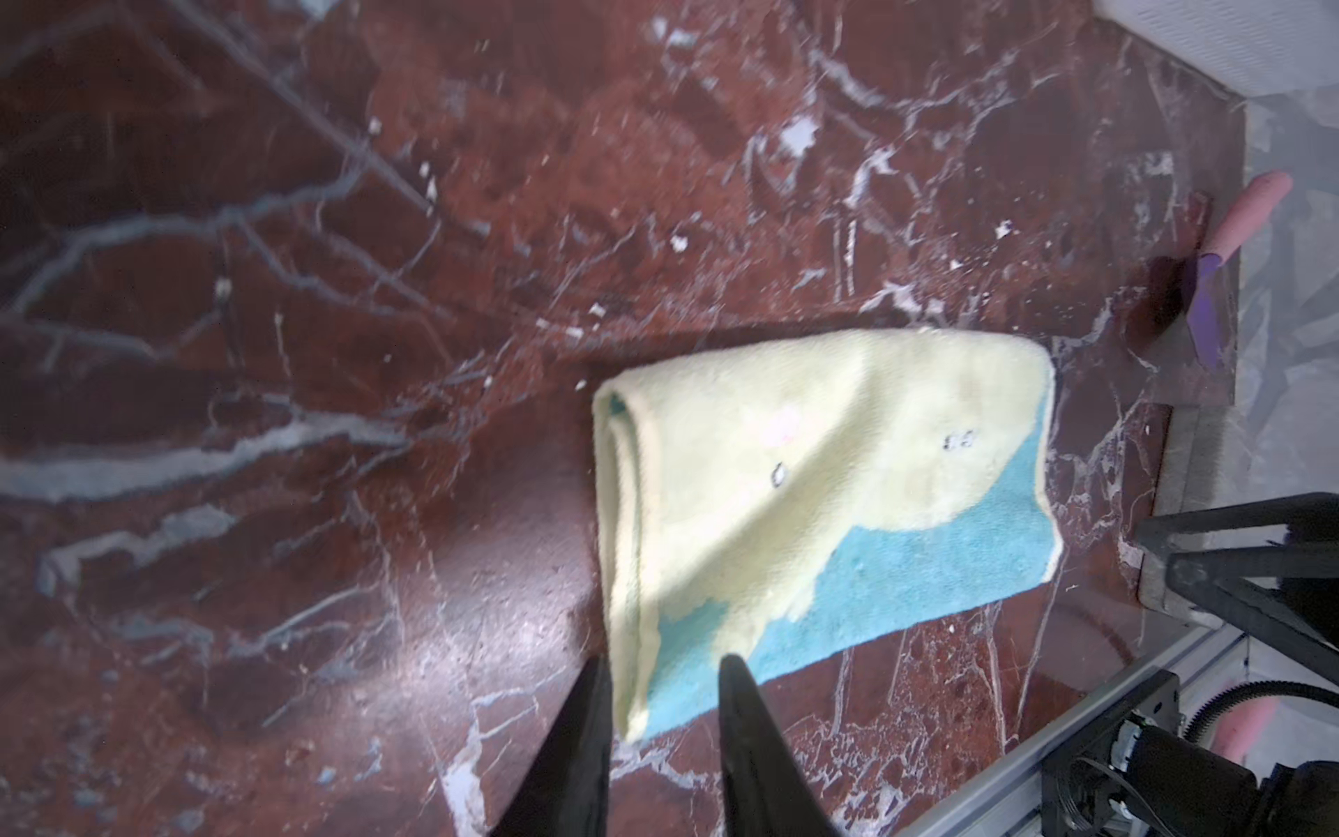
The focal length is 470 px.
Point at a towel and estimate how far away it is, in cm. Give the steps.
Location: (820, 478)
Edge pixels: (804, 338), (848, 646)
Size in the image = √((848 - 804)² + (646 - 338)²) = 311 px
True size ≈ 12.4 cm
Depth = focal length · true size / size in the image = 470 · 12.4 / 311 = 18.7 cm
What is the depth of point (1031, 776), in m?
0.317
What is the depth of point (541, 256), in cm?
15.9
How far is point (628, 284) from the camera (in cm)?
17.3
